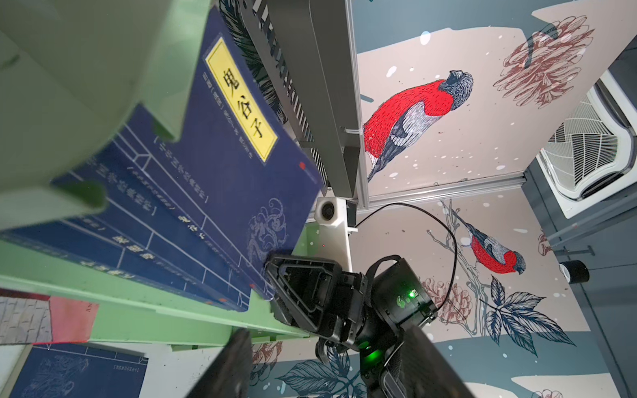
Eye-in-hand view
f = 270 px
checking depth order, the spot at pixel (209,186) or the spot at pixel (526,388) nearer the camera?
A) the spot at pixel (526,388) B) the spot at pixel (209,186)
B
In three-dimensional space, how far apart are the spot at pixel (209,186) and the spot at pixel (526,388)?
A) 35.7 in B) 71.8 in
A
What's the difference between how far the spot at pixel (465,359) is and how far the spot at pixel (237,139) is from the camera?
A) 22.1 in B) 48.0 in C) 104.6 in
A
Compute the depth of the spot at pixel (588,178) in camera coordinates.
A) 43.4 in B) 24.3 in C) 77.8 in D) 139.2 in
C
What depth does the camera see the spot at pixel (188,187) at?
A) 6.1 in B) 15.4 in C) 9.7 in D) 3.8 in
A
